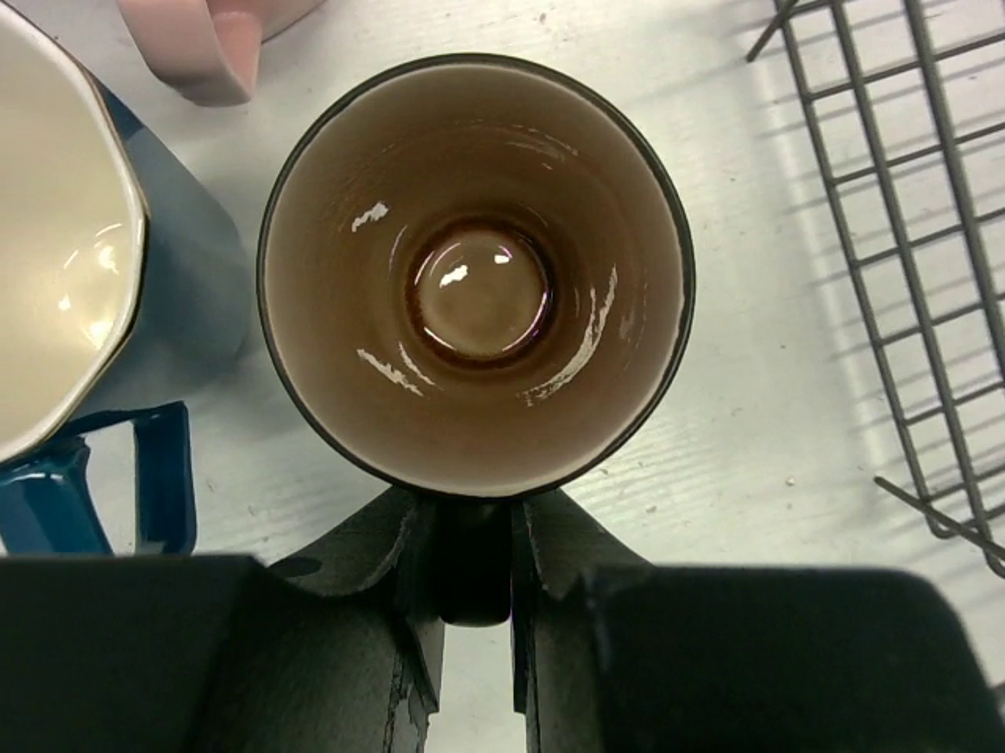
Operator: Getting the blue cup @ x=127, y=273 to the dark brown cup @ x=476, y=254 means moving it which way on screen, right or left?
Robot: Right
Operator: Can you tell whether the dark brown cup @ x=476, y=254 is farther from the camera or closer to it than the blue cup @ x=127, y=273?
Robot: Farther
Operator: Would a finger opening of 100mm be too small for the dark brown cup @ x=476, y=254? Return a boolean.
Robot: False
